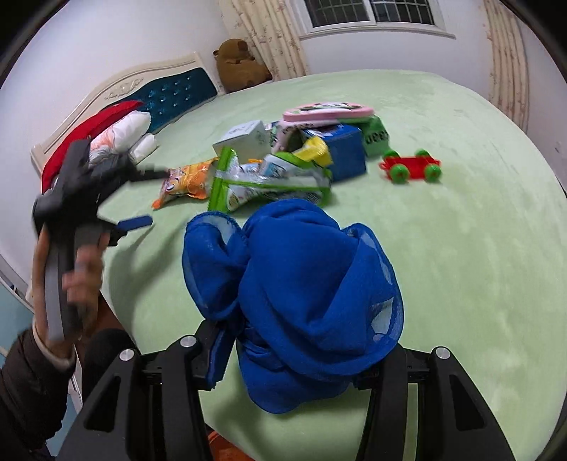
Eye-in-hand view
Operator: Depth to the white box located at (x=245, y=138), please. Report lengths in cm.
Robot: 24.8 centimetres.
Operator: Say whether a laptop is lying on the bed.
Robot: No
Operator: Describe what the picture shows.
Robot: A bunched blue mesh fabric item is at a black gripper above a pale green bed, with a pile of colourful packages and objects behind it and a person's hand holding a black device at the left.
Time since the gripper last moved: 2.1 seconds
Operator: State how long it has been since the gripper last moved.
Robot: 2.1 seconds
Operator: Where along the depth axis is the pink case located at (x=326, y=110), counting from the camera, in cm?
Robot: 20.0 centimetres.
Operator: Depth reading at the headboard located at (x=142, y=92), in cm?
Robot: 113.4 centimetres.
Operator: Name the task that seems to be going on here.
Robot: Picking up items from a bed
